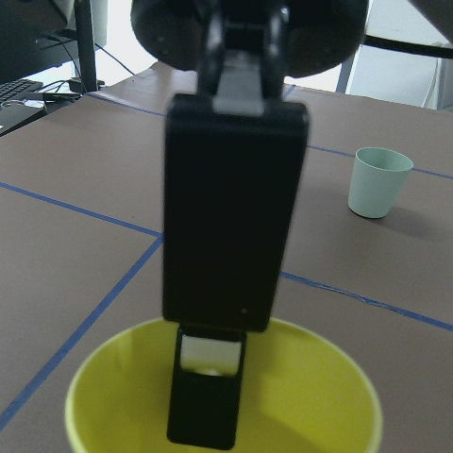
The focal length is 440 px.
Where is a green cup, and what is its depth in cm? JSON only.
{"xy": [381, 169], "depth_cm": 59.6}
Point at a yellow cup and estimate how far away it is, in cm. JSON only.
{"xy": [308, 400], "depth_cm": 15.4}
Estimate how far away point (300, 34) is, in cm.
14.0
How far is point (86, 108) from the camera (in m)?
0.944
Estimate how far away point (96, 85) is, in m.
1.095
